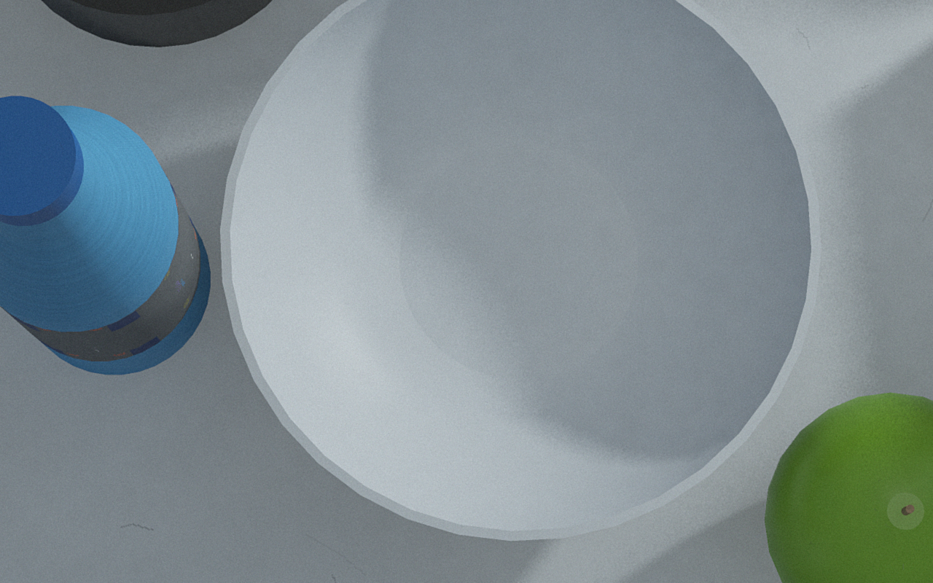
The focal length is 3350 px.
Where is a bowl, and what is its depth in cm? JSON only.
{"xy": [520, 256], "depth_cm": 105.0}
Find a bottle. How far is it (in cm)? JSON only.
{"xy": [95, 240], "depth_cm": 88.2}
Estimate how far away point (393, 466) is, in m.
1.018
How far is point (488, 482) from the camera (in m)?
1.022
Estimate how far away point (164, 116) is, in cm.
106.0
